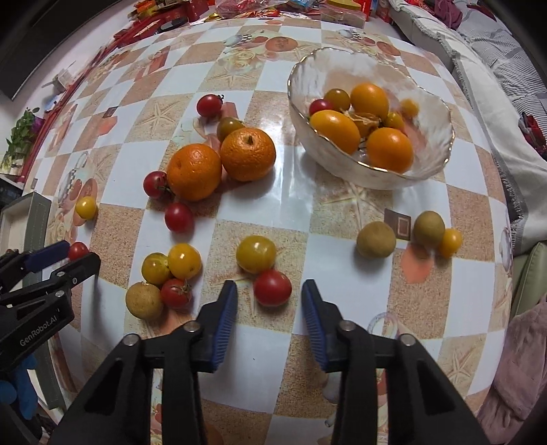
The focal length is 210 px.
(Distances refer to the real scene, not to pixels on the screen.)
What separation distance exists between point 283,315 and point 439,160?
0.15 m

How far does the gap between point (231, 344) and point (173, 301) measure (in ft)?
0.15

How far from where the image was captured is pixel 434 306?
116 mm

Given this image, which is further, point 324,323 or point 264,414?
point 264,414

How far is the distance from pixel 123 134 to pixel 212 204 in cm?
15.0

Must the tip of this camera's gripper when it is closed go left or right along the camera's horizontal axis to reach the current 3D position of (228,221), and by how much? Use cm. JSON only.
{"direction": "left", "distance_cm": 2.8}

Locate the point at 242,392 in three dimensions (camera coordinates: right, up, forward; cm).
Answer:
(-1.7, -10.8, 11.3)

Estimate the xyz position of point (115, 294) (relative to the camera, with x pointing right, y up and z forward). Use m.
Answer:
(-0.125, -0.050, 0.133)

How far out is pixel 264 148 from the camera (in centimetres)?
12.2

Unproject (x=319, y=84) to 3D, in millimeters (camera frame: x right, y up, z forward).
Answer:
(43, 124, 140)

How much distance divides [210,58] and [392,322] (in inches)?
13.18

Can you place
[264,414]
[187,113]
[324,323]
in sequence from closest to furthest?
[324,323] < [264,414] < [187,113]

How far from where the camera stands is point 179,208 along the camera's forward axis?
0.418 ft

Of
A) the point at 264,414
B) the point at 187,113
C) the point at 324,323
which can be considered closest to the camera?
the point at 324,323

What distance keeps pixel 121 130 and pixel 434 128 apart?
306 millimetres

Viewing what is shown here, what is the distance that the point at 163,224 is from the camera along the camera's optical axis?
0.14m

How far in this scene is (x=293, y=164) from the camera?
0.15 meters

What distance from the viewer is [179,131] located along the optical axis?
0.16 meters

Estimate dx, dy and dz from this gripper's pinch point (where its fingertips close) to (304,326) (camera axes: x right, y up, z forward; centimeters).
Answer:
(2.1, -2.2, -0.7)

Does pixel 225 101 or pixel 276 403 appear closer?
pixel 276 403

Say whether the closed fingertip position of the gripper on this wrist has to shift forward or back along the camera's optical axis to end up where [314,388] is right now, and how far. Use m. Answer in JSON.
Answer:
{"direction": "back", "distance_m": 0.018}

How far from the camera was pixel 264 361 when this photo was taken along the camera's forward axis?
4.65 inches

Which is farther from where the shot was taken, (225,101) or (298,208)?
(225,101)

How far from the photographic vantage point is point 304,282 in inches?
4.73

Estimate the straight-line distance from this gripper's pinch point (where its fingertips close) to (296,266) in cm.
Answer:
2.3

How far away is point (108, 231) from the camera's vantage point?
0.14 m

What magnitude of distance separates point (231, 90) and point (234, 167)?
11.2 centimetres
